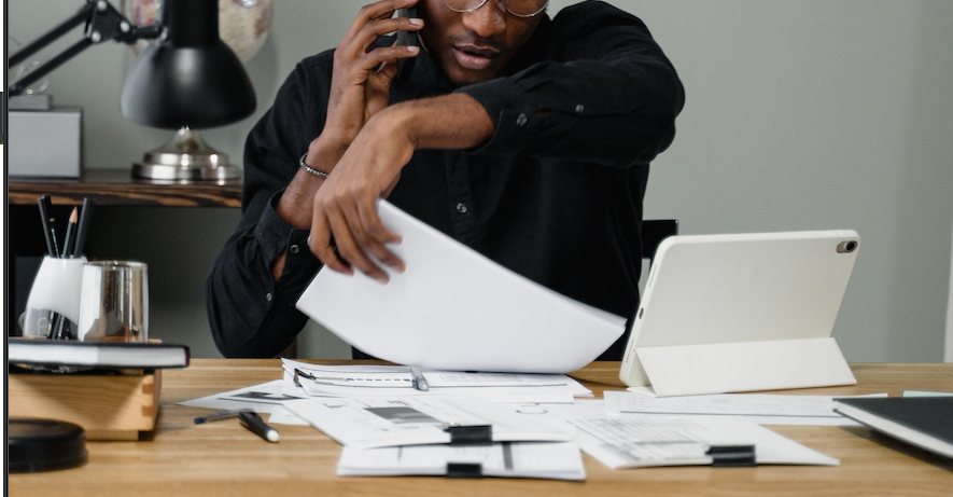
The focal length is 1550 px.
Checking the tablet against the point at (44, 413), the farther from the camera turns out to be the tablet.
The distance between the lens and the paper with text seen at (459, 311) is 1.56 m.
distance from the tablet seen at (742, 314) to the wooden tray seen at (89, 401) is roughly 0.69 m
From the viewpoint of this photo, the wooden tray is 1.35 m away.
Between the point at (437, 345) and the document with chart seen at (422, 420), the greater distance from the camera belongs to the point at (437, 345).
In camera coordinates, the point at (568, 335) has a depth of 1.58 m.
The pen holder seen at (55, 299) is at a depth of 1.50 m.
